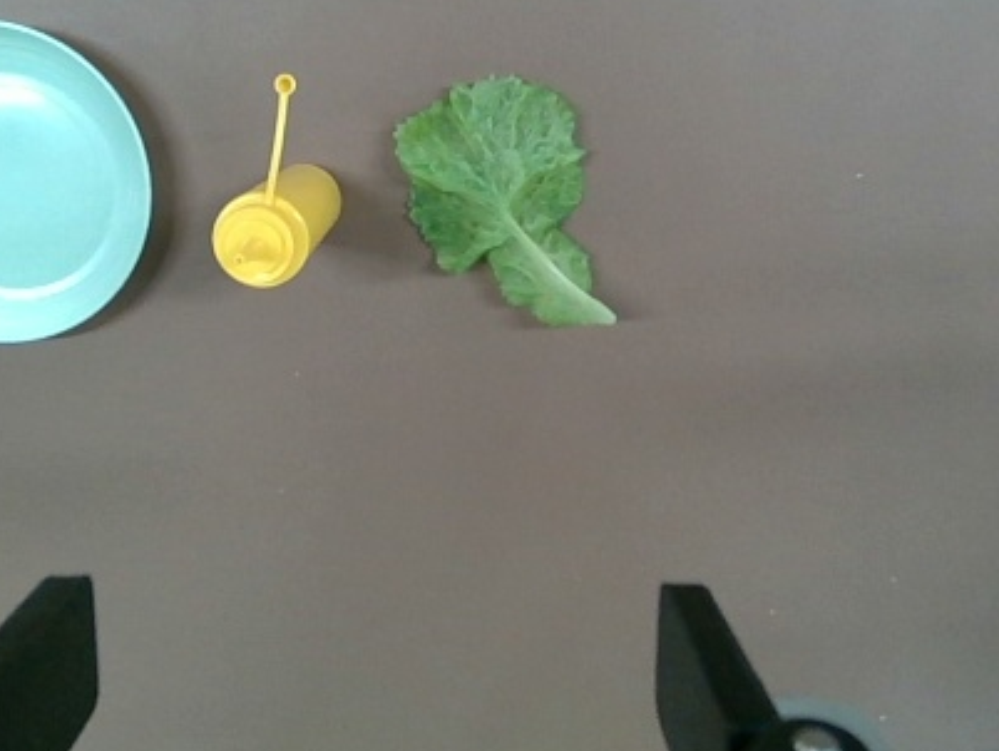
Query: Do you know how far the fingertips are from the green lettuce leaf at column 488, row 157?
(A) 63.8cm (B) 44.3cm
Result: B
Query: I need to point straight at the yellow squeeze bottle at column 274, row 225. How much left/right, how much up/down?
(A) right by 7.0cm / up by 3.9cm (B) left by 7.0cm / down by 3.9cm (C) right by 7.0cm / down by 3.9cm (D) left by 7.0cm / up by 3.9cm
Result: D
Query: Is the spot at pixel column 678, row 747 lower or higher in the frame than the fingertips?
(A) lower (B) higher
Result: A
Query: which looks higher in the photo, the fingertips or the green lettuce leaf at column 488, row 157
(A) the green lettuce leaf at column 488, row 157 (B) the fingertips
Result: A
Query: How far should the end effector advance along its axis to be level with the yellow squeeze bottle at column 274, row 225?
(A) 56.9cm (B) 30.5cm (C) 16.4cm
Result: B
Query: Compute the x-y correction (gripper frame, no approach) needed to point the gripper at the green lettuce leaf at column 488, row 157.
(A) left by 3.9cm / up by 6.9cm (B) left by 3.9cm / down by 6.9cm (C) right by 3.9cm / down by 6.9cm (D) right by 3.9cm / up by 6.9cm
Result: D
